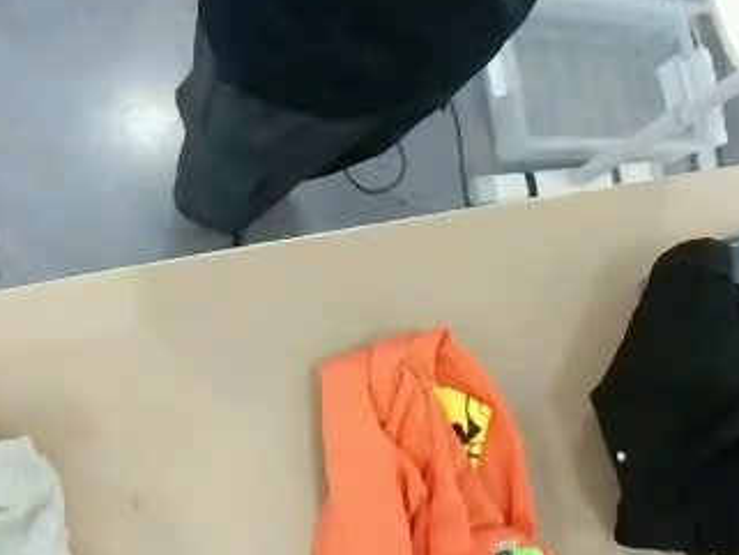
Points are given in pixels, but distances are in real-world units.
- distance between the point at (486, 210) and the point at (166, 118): 100.0 centimeters.
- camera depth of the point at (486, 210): 76.9 centimeters.
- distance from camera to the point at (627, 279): 79.8 centimeters.
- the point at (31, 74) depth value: 153.1 centimeters.
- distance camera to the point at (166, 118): 159.4 centimeters.
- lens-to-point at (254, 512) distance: 65.4 centimeters.
